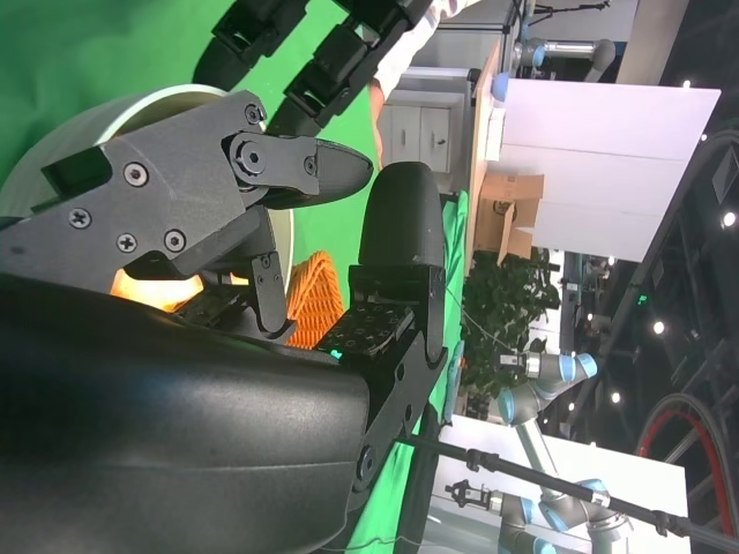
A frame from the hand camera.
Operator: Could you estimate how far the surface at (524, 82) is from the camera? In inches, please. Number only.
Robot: 89.3
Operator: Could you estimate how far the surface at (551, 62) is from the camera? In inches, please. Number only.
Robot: 106.8
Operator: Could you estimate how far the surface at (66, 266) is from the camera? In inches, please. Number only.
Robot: 3.2
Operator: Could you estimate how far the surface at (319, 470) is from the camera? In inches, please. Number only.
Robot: 3.7
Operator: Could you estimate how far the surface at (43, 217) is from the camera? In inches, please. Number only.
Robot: 3.0
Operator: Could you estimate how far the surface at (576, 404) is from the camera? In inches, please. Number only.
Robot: 211.3
